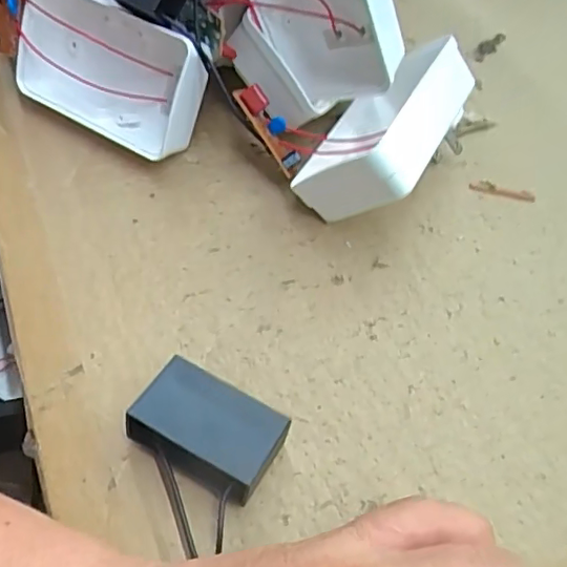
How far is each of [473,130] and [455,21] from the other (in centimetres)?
10.3

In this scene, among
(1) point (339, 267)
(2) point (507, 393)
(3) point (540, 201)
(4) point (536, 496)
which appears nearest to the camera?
(4) point (536, 496)

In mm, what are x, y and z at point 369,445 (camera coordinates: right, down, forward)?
(31, 59, 218)

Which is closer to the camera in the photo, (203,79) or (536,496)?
(536,496)

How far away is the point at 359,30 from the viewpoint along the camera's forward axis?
0.274m

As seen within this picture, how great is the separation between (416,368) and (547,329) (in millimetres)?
61

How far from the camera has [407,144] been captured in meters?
0.234

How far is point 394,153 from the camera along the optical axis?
22.8cm

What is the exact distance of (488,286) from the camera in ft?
0.856

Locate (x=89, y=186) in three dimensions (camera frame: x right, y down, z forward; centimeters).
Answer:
(-9.0, -4.5, 27.6)

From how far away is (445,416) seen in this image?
0.225 metres

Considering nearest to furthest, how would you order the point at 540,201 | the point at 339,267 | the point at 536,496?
the point at 536,496 → the point at 339,267 → the point at 540,201

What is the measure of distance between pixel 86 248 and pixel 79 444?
0.285 feet

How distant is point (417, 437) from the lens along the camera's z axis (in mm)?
220

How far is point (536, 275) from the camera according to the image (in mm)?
266

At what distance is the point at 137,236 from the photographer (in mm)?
258

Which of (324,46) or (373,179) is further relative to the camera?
(324,46)

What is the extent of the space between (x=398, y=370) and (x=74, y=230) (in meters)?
0.152

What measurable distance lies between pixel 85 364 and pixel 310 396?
86 millimetres

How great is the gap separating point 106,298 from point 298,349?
81mm

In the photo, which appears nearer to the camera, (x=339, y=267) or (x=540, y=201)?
(x=339, y=267)

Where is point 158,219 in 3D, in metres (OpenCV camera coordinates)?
(-0.056, -0.028, 0.267)

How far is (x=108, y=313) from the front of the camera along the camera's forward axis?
24.1 centimetres
